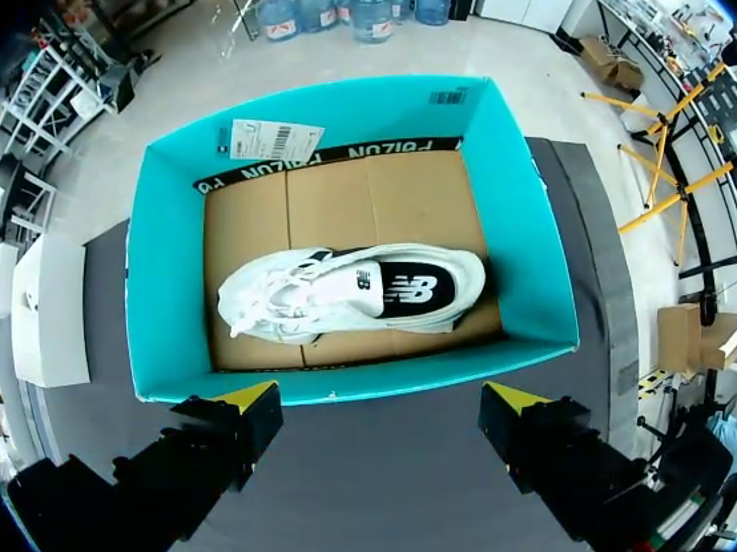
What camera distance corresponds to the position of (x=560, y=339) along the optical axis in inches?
7.81

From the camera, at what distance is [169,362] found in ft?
0.806

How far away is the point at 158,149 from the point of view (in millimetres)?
243

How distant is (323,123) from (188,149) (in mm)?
172

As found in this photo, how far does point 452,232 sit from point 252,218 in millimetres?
274

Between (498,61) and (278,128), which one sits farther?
(498,61)

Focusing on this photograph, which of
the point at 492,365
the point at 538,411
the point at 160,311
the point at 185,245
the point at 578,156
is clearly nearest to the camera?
the point at 538,411

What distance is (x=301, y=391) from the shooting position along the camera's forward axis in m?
0.195

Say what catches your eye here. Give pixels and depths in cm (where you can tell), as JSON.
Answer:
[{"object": "white paper label", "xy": [269, 138], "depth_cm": 29.2}, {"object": "white shoe", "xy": [341, 293], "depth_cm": 25.1}, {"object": "teal shoebox", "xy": [335, 378]}]

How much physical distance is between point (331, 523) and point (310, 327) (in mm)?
314

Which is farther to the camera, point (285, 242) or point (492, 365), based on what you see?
point (285, 242)

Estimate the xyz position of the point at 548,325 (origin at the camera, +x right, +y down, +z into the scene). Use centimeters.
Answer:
(16.6, 4.5, 21.7)

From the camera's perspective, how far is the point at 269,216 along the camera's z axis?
0.363 m

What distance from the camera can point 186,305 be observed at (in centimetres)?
30.2

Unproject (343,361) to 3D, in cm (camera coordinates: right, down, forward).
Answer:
(-3.0, 10.3, 32.6)

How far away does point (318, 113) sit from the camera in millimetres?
268

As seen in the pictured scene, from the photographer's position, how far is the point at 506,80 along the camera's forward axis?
1349 mm

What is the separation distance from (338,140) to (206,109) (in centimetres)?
176.6
